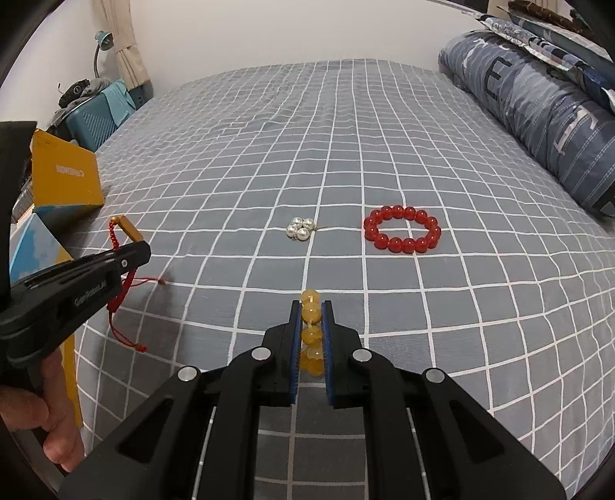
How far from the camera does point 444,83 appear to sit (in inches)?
24.92

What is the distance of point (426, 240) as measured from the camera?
0.212 metres

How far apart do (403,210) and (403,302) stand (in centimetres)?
11.0

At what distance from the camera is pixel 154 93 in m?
0.855

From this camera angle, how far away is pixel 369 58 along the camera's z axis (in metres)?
0.740

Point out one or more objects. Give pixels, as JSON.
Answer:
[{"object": "yellow bead bracelet", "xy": [309, 308]}]

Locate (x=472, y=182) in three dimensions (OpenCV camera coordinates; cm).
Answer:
(24.0, -10.3, 28.9)

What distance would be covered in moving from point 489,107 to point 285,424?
2.988 ft

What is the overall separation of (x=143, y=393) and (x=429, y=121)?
68.0 cm

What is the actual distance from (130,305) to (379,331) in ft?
0.776

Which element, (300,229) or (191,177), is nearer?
(300,229)

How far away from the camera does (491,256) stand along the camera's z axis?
197mm

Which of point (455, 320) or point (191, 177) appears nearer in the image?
point (455, 320)

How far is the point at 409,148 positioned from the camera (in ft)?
1.198

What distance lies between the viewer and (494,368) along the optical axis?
0.427ft

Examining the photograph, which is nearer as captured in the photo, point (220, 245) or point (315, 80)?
point (220, 245)

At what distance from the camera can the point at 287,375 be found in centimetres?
6.6

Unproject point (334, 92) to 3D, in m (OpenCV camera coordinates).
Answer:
(0.064, -0.478, 0.601)
